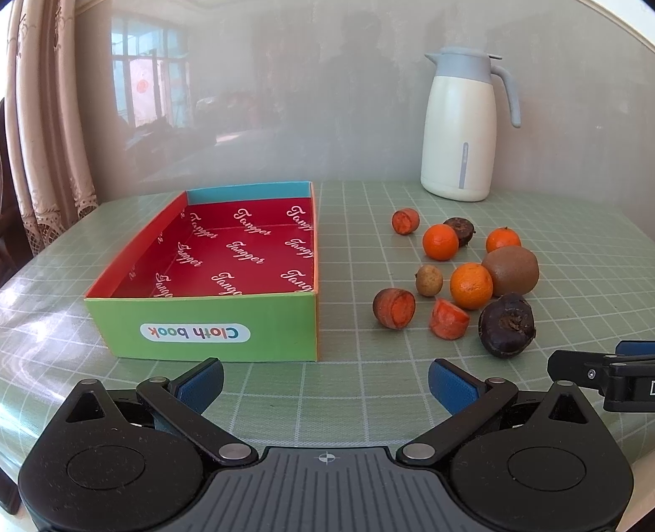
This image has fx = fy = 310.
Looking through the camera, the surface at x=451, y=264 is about 31 centimeters away.
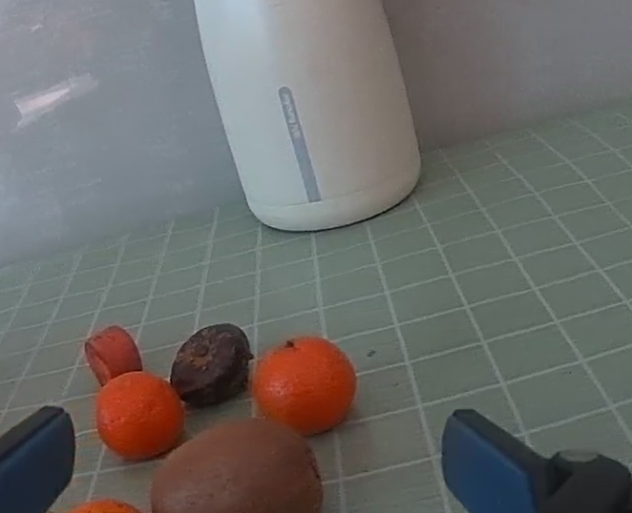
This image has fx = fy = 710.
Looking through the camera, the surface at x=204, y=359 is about 32 centimeters away.
